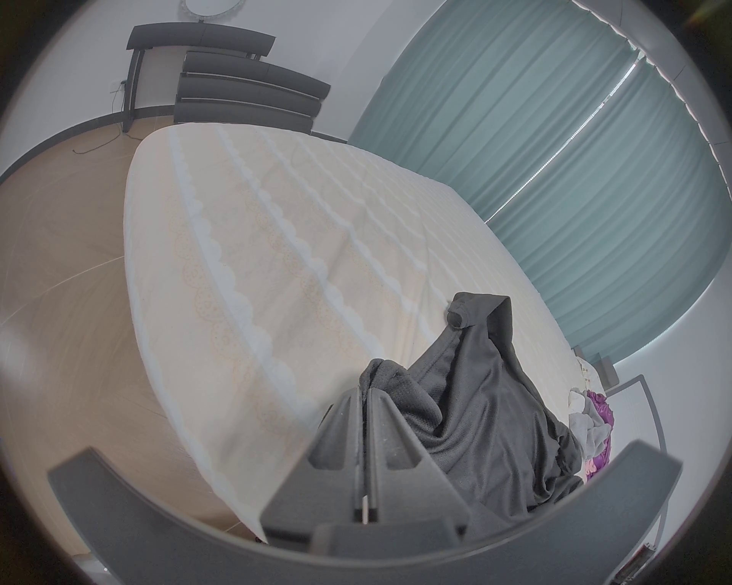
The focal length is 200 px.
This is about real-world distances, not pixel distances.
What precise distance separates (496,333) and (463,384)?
0.417 ft

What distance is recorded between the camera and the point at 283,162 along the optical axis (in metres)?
0.256

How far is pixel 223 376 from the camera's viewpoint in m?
0.099

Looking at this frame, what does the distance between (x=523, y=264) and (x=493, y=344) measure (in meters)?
1.461

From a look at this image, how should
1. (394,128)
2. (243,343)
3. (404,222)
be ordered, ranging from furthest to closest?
(394,128)
(404,222)
(243,343)

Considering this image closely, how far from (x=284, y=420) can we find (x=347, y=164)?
0.453 m

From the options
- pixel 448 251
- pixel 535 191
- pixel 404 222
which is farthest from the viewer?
pixel 535 191

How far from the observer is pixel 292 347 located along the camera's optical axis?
0.132m

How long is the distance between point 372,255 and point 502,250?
0.990m

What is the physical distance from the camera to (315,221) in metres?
0.217

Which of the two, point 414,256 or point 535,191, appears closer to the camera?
point 414,256

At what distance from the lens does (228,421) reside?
0.287 feet

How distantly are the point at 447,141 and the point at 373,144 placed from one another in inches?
29.86

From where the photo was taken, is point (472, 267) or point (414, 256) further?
point (472, 267)

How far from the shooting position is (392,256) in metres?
0.258

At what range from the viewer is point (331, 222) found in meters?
0.231

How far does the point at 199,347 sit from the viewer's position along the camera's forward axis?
0.099m

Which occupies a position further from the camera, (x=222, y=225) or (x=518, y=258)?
(x=518, y=258)

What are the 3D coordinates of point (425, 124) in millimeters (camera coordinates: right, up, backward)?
(510, 1434, -1325)

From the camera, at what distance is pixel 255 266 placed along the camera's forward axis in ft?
0.485

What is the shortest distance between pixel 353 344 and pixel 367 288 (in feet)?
0.212

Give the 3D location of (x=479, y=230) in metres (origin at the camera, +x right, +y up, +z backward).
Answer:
(0.508, 0.277, -0.787)

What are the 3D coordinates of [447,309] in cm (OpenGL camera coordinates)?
(11.2, -2.3, -25.9)
